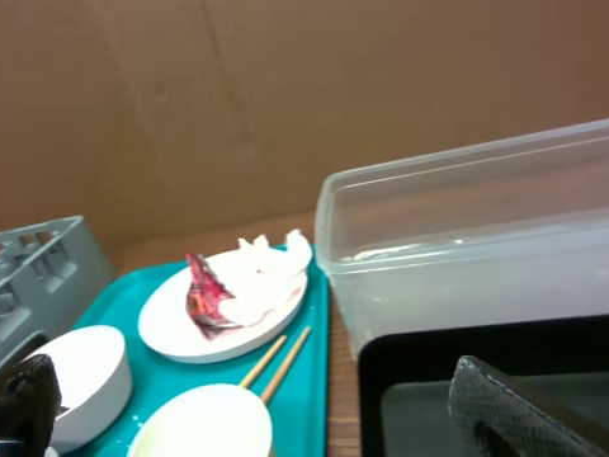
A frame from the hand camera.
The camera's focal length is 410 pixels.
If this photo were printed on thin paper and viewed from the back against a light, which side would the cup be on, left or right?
right

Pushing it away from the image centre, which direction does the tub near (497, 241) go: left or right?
right

